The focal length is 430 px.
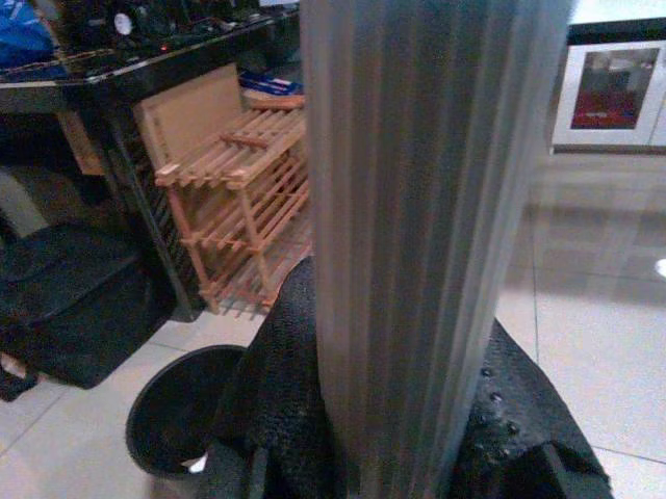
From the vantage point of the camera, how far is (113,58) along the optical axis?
1.017 metres

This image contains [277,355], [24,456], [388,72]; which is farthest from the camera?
[24,456]

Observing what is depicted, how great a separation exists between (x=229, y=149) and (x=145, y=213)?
0.258 m

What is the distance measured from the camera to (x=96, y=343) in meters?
1.024

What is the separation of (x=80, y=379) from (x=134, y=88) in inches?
27.84

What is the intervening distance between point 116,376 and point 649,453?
3.903 ft

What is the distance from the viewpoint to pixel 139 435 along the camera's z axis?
0.681 m

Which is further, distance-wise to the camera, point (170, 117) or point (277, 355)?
point (170, 117)

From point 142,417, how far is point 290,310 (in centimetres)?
75.4

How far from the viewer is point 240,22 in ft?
4.283

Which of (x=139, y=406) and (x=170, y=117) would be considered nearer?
(x=139, y=406)

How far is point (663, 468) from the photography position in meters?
0.782

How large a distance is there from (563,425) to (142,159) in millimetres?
1074

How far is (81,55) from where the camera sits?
111.1 centimetres

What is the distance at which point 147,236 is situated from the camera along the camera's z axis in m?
1.066

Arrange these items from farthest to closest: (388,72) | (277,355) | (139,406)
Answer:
(139,406)
(277,355)
(388,72)

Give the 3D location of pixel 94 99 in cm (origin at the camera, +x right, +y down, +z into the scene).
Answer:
(-49.6, -30.6, 88.0)

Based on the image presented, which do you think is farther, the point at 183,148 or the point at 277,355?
the point at 183,148

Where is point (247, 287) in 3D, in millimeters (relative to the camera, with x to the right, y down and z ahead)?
(-256, 125, 1273)

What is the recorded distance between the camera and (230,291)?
1.260 m

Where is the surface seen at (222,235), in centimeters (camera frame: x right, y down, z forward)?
(-28.8, -2.7, 111.0)

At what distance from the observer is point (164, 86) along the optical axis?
103.8cm

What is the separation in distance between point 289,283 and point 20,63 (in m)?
1.281
